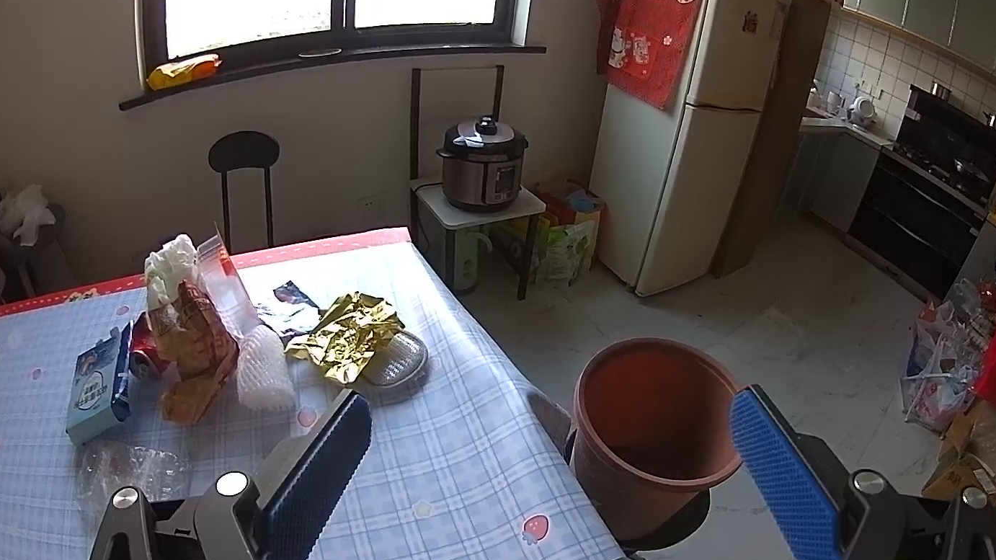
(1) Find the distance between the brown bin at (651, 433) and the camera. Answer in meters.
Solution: 0.702 m
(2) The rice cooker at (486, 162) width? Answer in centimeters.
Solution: 27.9 cm
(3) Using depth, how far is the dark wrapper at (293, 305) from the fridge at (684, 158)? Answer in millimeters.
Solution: 1358 mm
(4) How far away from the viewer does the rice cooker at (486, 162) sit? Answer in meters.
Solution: 1.341 m
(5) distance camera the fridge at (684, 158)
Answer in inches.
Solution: 59.7 in
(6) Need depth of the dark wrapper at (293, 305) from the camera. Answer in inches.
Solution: 21.7 in
